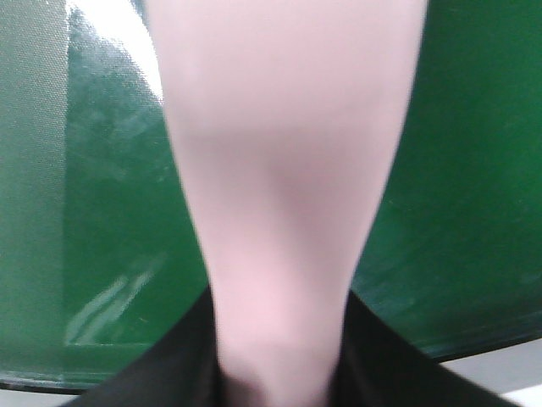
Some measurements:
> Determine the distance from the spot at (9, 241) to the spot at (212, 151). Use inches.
It's about 8.8 in.
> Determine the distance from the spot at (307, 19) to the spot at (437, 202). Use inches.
It's about 7.8 in.
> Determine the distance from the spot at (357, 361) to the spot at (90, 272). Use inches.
It's about 8.7 in.
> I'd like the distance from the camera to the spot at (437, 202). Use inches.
The depth is 9.5 in.
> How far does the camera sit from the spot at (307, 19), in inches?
Approximately 2.7 in.
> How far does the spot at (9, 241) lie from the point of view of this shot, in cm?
Estimated at 24.7 cm.
